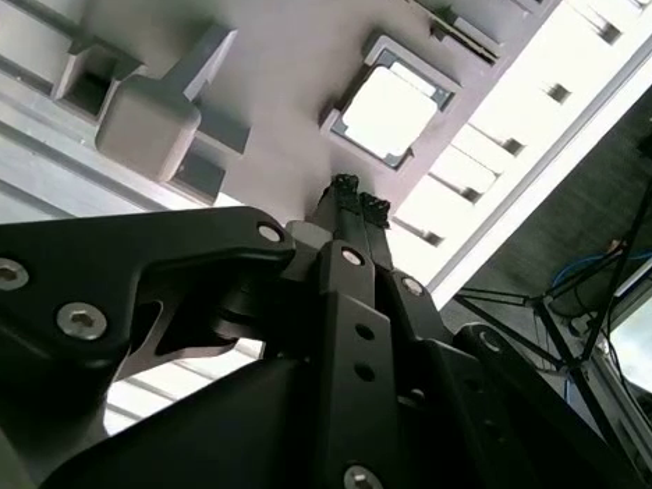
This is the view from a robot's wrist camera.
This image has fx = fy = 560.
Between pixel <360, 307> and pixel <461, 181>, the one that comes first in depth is pixel <360, 307>.
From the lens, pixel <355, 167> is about 13.7 inches away.
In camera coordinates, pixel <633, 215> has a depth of 53.4 inches.
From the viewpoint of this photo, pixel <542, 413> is 4.0 inches away.
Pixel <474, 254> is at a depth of 15.4 inches.
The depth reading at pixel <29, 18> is 12.0 inches.
